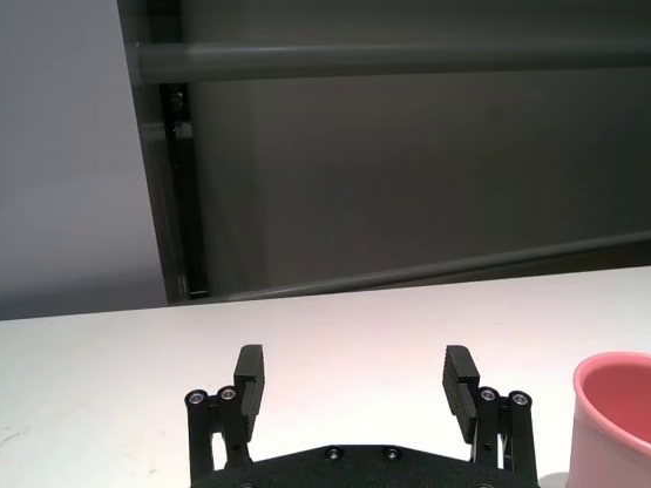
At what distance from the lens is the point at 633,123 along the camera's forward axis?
105.4cm

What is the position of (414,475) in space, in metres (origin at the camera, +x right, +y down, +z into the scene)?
(0.020, 0.053, 0.106)

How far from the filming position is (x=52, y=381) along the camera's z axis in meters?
0.350

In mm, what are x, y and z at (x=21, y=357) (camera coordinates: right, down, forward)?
(-251, 93, 382)

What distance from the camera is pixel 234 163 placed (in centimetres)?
84.3

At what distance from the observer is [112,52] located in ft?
1.354

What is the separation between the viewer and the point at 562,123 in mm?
994

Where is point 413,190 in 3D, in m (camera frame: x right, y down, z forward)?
(0.182, -0.111, 0.948)

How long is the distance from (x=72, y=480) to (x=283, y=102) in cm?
67.8

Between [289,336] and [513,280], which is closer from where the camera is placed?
[289,336]

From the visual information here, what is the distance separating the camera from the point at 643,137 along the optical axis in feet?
3.533

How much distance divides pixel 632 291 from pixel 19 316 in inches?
24.71

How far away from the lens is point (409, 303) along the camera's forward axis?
44.9 centimetres

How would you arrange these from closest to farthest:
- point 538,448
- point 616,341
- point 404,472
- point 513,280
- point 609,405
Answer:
point 404,472, point 609,405, point 538,448, point 616,341, point 513,280

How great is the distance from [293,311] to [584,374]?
0.277 metres

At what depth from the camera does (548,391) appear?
0.322m

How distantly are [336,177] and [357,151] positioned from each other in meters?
0.064

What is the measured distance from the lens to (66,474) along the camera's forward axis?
27.0 centimetres

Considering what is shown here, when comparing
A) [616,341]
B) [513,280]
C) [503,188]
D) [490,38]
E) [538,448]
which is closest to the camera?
[538,448]

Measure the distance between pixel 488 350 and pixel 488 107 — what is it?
696 millimetres

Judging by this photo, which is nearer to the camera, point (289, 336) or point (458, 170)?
point (289, 336)

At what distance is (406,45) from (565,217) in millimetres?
691

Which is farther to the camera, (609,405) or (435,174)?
(435,174)
